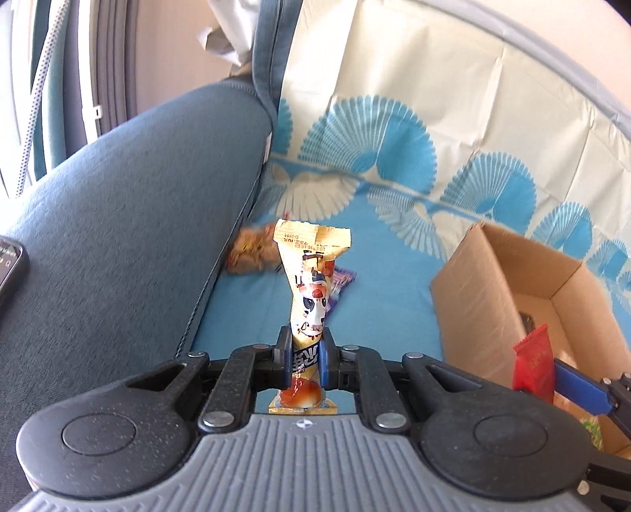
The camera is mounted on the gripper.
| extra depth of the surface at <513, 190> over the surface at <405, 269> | 86 millimetres |
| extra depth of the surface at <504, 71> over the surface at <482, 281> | 103 millimetres |
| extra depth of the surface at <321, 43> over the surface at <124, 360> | 264 millimetres |
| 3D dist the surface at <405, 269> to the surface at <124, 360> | 394 millimetres |
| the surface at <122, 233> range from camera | 174 millimetres |
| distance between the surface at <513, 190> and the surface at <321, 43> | 504 millimetres |
